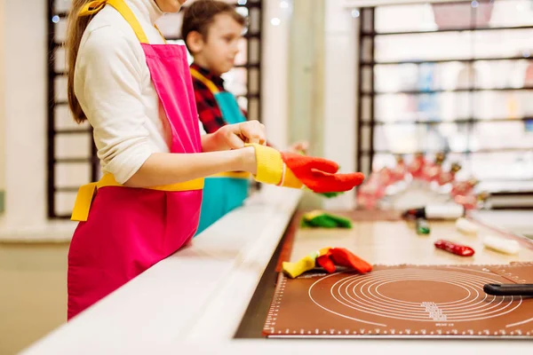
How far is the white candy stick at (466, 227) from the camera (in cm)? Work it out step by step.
Endpoints: (455, 221), (477, 232)
True span ≈ 6.5 cm
Span in pixels = √((477 - 455)² + (232 - 221)²) = 25 px
Focal length ≈ 510 px
Distance = focal length · true span / span in pixels = 510 · 6.5 / 25 = 132.6 cm
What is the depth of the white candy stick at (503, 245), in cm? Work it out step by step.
Endpoints: (482, 241), (519, 249)
True span ≈ 7.8 cm
Span in pixels = √((519 - 482)² + (249 - 241)²) = 38 px
Distance = focal length · true span / span in pixels = 510 · 7.8 / 38 = 104.7 cm
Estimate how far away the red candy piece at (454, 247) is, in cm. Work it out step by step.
Endpoints: (434, 243), (474, 254)
True span ≈ 8.7 cm
Span in pixels = √((474 - 434)² + (254 - 243)²) = 41 px
Distance = focal length · true span / span in pixels = 510 · 8.7 / 41 = 108.2 cm
